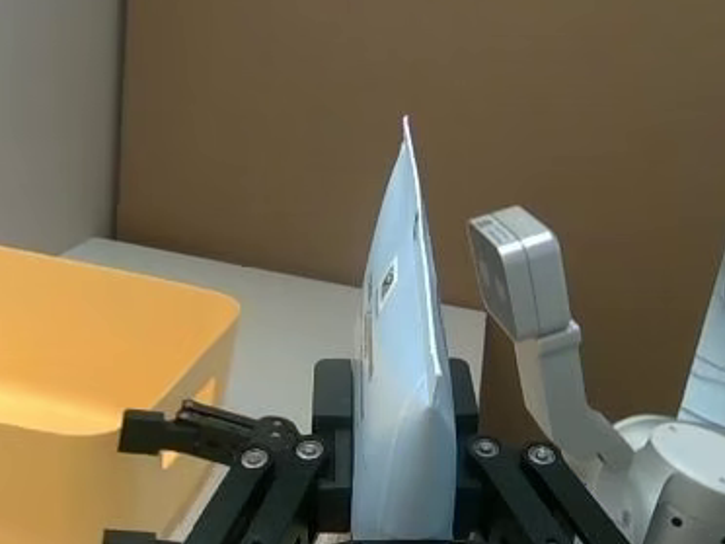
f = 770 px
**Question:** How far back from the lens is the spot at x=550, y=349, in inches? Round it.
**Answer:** Approximately 12 inches.

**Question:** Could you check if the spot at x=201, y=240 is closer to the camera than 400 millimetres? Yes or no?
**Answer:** No.

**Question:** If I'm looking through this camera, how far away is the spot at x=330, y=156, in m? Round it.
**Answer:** Approximately 0.89 metres.

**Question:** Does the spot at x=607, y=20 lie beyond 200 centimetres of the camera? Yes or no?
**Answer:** No.

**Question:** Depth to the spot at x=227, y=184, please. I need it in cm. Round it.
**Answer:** Approximately 94 centimetres.

